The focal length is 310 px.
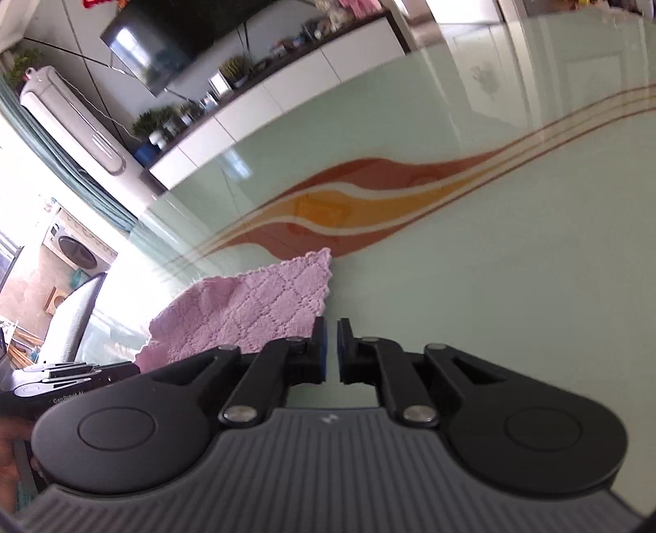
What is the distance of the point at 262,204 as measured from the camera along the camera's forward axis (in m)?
0.40

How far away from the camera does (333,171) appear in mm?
353

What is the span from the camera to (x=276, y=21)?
1.42 m

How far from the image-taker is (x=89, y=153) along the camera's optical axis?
165.2 centimetres

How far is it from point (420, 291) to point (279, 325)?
0.10 meters

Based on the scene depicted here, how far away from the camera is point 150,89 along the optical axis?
1.62m

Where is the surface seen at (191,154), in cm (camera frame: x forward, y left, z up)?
(183.4, 97.4, 68.6)

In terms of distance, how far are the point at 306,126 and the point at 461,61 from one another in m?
0.28

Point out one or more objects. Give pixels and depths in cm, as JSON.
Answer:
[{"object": "towel", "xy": [246, 311], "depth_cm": 24.7}]

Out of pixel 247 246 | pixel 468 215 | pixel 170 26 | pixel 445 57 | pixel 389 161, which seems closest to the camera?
pixel 468 215

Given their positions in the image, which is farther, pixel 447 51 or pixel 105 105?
pixel 105 105

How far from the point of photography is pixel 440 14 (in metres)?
1.82

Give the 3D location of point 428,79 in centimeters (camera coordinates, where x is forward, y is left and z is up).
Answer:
(38.4, -14.0, 26.2)

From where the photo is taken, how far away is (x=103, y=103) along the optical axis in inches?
66.46

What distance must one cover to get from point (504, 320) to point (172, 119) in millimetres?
2427

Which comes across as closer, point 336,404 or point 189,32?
point 336,404

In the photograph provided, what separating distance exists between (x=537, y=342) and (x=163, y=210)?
804mm

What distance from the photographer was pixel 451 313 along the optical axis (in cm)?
18.2
